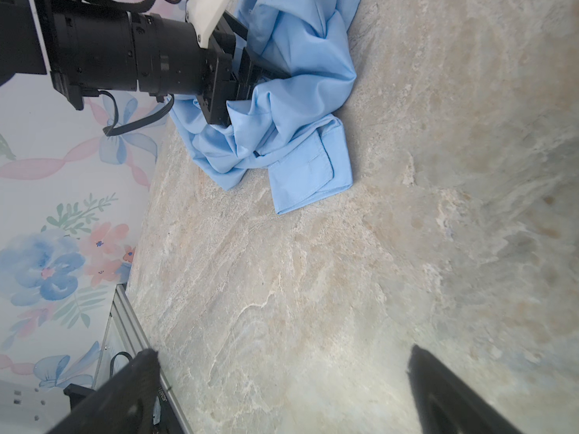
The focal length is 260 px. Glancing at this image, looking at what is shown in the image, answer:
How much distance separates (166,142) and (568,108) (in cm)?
56.2

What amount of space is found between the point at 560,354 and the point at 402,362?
0.284ft

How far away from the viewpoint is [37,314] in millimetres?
532

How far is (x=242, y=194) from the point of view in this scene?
0.343m

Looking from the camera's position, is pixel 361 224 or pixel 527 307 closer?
pixel 527 307

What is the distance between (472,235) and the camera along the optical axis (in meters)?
0.174

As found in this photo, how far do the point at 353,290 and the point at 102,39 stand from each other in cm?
26.3

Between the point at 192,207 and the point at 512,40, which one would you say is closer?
the point at 512,40

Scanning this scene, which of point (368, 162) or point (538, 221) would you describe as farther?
point (368, 162)

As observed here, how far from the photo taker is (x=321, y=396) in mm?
235

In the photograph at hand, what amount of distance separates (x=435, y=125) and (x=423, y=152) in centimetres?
2.0

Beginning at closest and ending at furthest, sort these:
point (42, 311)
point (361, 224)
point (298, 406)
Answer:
1. point (361, 224)
2. point (298, 406)
3. point (42, 311)

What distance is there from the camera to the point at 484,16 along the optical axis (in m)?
0.182

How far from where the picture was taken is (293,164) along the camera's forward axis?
0.869ft

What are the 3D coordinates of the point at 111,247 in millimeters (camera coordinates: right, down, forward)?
(-402, 65, 590)

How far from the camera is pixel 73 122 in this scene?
482 millimetres

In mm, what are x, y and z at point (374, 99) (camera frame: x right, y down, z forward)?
(74, -97, 232)

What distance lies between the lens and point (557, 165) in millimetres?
151

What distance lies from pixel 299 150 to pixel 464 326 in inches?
7.31

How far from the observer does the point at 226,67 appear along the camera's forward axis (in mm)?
216

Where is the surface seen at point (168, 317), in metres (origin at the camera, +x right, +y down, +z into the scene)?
(-0.203, 0.157, 0.440)

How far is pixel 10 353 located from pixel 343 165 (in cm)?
73.5

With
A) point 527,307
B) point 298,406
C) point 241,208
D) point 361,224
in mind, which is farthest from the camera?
point 241,208
